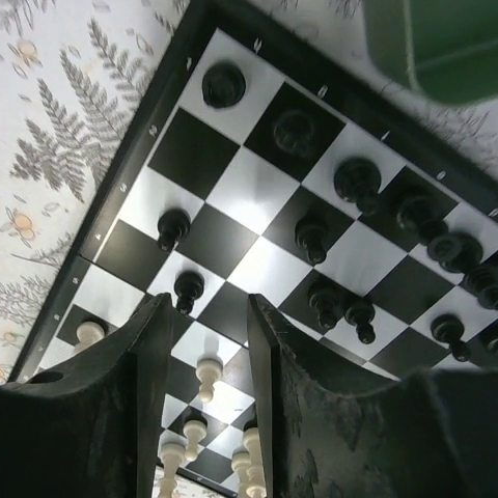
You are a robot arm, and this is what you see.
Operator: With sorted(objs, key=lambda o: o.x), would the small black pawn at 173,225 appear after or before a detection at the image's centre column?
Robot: before
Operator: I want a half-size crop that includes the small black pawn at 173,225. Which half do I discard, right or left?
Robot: right
